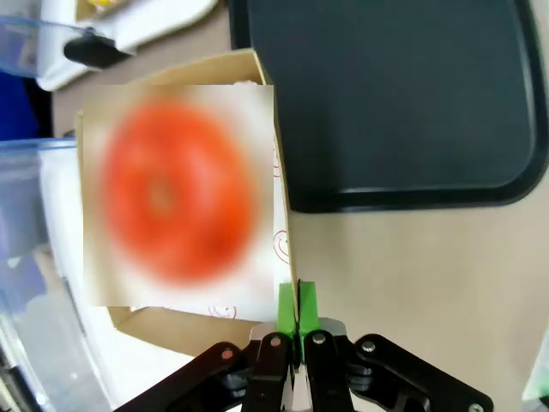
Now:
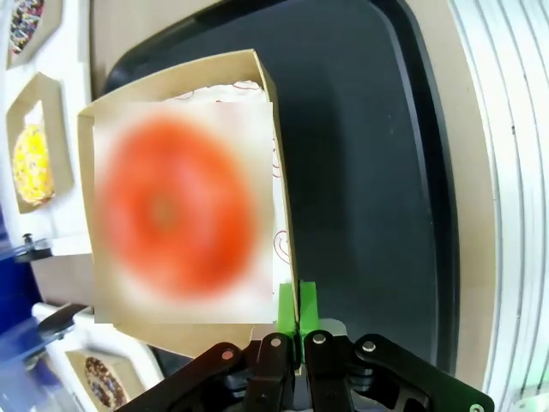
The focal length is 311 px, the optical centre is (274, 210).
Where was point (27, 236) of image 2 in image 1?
[90, 29]
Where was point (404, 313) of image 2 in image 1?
[500, 72]
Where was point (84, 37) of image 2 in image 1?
out of view
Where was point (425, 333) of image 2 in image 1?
[517, 94]
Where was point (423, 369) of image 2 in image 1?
on the gripper
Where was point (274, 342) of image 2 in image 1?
on the gripper
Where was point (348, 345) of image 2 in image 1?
on the gripper
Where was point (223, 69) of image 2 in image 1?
moved
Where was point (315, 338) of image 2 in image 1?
on the gripper
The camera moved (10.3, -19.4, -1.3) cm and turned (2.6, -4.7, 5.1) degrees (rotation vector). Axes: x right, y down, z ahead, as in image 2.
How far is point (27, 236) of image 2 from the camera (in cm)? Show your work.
Same point in image 1: (90, 29)
Lens distortion: too large to triangulate
Depth ≈ 28.7 cm
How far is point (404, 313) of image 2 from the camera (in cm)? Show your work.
Same point in image 1: (500, 72)
Lens distortion: too large to triangulate
Depth ≈ 19.4 cm
